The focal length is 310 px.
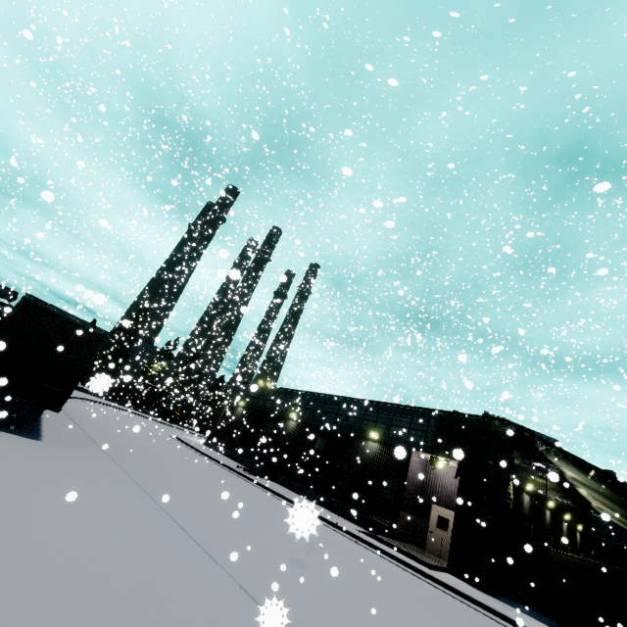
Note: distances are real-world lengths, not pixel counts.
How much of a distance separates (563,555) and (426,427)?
10561mm

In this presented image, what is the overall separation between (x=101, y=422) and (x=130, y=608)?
2289 cm

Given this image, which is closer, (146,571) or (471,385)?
(146,571)

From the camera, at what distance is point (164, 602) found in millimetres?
4070

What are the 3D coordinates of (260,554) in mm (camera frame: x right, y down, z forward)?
(-1417, 6383, 8320)

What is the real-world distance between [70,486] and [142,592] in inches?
162

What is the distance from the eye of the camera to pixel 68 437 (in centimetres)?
1170

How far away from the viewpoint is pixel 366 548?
14.8m

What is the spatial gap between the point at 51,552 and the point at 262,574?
4.52 m

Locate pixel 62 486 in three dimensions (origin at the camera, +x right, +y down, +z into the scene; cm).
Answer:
(-536, 369, 669)

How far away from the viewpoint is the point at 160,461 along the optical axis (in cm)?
1603

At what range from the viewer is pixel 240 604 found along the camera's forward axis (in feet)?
15.7

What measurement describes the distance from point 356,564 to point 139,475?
847 cm

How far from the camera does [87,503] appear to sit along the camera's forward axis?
635 centimetres

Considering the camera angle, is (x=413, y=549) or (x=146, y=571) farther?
(x=413, y=549)

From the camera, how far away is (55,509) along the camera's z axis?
5480mm

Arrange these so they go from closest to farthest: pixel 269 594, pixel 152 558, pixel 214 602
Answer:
1. pixel 214 602
2. pixel 152 558
3. pixel 269 594

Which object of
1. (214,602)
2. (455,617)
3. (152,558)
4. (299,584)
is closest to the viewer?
(214,602)

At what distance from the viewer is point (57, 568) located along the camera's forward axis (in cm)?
392

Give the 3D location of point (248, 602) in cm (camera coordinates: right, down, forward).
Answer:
(-103, 457, 496)

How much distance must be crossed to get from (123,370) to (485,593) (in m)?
69.8

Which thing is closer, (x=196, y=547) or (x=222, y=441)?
(x=196, y=547)

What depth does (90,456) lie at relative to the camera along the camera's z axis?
10.3 meters
